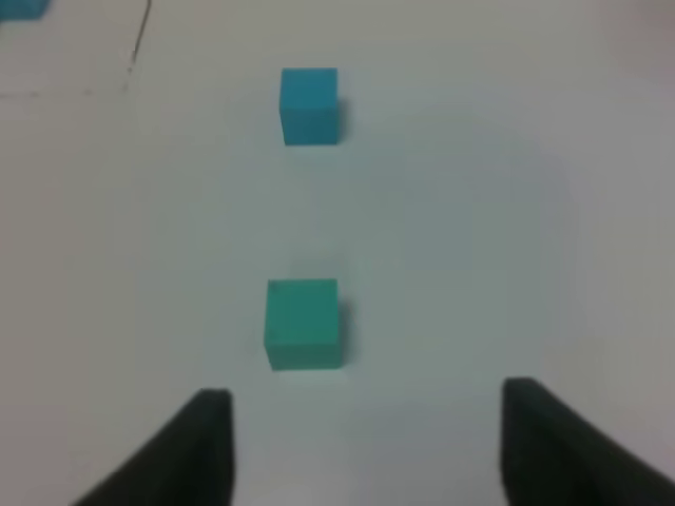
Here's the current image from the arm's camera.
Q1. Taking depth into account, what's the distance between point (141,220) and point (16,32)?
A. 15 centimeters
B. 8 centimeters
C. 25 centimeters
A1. C

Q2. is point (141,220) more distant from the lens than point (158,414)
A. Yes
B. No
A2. A

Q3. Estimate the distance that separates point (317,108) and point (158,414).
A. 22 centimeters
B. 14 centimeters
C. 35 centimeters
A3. A

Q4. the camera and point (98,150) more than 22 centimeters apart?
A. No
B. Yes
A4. B

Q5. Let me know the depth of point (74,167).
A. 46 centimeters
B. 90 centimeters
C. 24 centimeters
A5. A

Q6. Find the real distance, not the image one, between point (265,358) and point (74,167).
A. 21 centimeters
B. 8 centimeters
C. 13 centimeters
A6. A

